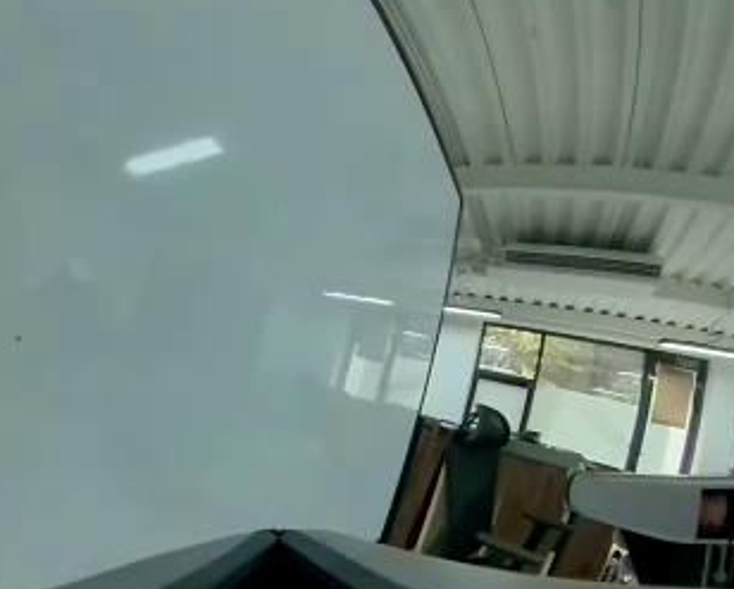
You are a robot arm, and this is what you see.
**depth from camera for the surface at column 41, row 513
Answer in cm.**
14.2 cm

**depth from camera for the surface at column 361, row 58
Answer in cm.**
46.6 cm

**depth from camera for the surface at column 3, row 559
Answer in cm.**
11.3 cm

**depth from camera for the surface at column 177, row 454
Answer in cm.**
24.5 cm

**depth from camera for the surface at column 346, row 165
Answer in cm.**
45.0 cm

**depth from camera for the surface at column 487, row 189
Answer in cm.**
284.8 cm

**What's the range from the camera to the surface at column 375, row 222, in cm?**
53.5 cm

